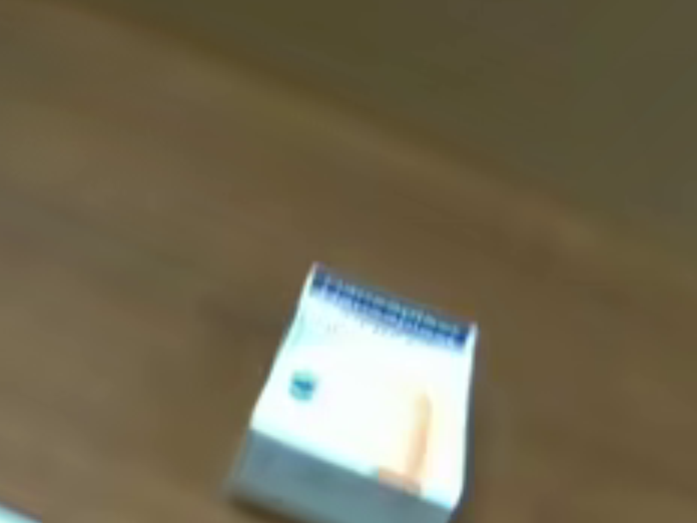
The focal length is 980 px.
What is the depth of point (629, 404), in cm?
49.2
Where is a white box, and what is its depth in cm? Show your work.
Pixel: (356, 440)
Edge pixels: (268, 380), (465, 453)
Span in pixels = √((465 − 268)² + (453 − 380)²) = 210 px
Physical span ≈ 7.8 cm
Distance from the camera = focal length × physical span ÷ span in pixels = 980 × 7.8 ÷ 210 = 36.4 cm
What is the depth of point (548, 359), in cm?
49.9
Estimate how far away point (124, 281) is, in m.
0.43
